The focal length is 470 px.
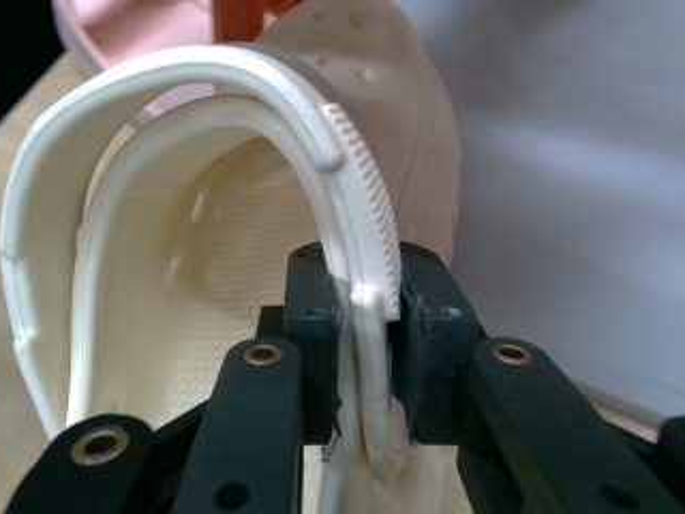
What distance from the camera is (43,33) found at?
16.06 inches

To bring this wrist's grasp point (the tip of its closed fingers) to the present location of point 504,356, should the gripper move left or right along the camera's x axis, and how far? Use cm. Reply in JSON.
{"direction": "right", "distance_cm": 2.1}

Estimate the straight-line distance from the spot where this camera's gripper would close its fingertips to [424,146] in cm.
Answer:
7.0

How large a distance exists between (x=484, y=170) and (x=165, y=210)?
136 mm

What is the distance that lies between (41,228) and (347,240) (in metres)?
0.08

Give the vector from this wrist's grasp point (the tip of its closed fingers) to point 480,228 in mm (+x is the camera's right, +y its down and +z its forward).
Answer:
(53, -18, 84)

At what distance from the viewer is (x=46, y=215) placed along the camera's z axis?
0.370 feet

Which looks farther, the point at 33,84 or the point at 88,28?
the point at 33,84

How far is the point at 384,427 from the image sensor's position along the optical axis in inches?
3.51

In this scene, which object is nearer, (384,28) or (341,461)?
(341,461)

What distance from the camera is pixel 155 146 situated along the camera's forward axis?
11.4cm

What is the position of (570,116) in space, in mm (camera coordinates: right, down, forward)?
(101, -63, 211)

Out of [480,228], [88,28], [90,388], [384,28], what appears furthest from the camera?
[88,28]

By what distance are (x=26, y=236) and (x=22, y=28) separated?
411 mm

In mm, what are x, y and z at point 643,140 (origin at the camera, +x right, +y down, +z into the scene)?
(124, -48, 196)

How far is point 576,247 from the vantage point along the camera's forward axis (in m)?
0.18

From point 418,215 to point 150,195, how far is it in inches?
3.43

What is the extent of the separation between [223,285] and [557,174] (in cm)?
14.5

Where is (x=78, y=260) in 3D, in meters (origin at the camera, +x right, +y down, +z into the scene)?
(-0.077, 0.001, 0.133)

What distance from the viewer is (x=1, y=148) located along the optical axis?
1.095 ft

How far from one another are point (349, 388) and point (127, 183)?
0.08 metres

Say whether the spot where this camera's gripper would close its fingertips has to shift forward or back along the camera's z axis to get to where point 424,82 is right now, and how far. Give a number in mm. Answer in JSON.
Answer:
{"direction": "forward", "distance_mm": 49}

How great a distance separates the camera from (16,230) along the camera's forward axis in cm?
10.9

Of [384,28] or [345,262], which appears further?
[384,28]

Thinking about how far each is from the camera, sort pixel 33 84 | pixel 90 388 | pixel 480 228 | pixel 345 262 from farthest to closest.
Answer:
pixel 33 84 > pixel 480 228 > pixel 90 388 > pixel 345 262

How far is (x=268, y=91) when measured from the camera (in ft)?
0.27

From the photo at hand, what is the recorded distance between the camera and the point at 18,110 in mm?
353
